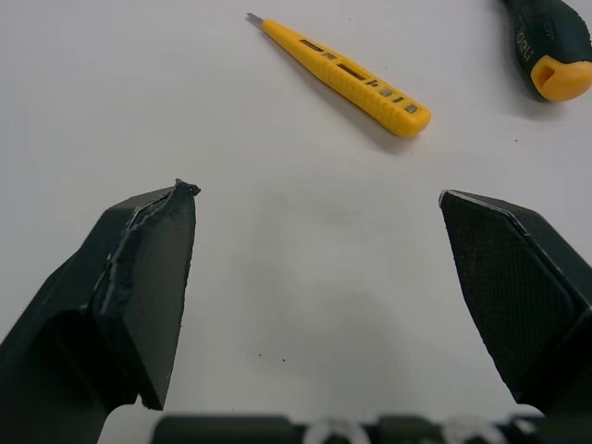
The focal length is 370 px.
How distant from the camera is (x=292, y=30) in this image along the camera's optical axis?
214 millimetres

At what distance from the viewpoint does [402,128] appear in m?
0.165

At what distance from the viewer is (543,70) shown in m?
0.177

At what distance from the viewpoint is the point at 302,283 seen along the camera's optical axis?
5.15 inches

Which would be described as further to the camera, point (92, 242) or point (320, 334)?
point (320, 334)

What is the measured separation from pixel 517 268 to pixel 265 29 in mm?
211

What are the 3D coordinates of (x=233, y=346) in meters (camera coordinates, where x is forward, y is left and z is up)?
(0.121, 0.021, -0.042)

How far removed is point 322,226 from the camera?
0.478 feet

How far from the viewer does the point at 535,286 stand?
2.44 inches

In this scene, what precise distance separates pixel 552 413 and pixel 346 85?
0.160 metres

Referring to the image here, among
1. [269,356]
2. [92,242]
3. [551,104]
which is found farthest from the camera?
[551,104]

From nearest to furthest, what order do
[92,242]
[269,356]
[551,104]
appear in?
[92,242], [269,356], [551,104]

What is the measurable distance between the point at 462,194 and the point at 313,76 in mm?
135

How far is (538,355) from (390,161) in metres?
0.111

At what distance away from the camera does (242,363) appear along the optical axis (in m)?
0.119

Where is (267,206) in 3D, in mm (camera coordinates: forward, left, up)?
(155, 13, 6)

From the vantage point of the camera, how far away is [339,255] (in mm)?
135

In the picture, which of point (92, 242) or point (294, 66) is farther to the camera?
point (294, 66)

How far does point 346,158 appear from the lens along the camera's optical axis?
166mm

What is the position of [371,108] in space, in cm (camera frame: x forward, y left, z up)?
(17.5, -3.6, 5.5)

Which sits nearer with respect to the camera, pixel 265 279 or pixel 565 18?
pixel 265 279

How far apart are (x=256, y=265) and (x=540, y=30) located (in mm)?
190

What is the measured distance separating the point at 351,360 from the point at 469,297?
4.3 cm
